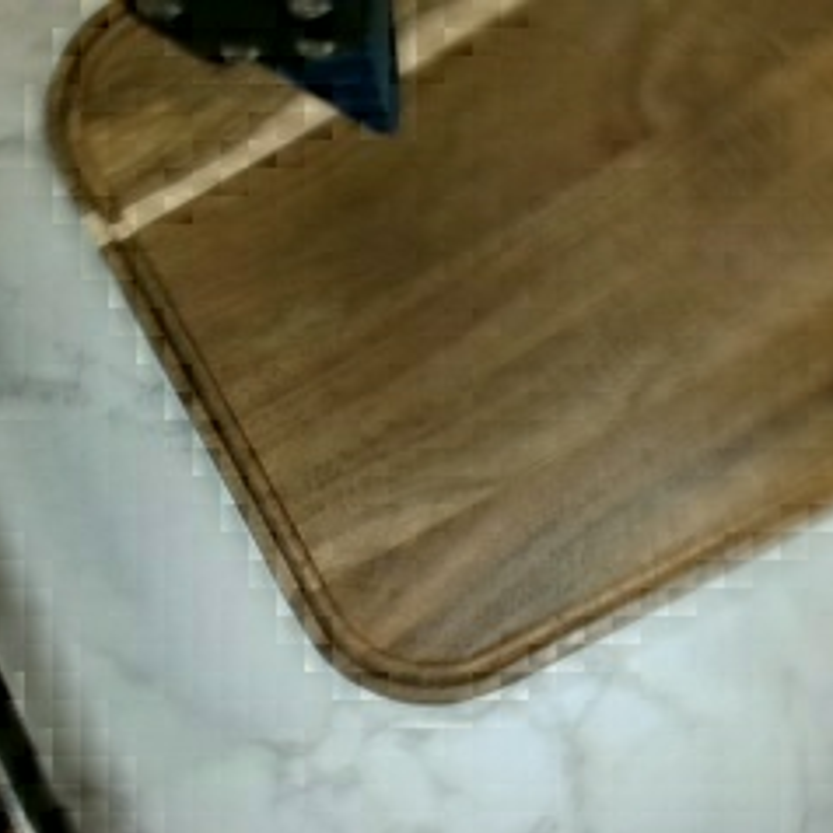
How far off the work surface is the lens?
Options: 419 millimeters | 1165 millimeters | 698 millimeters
419 millimeters

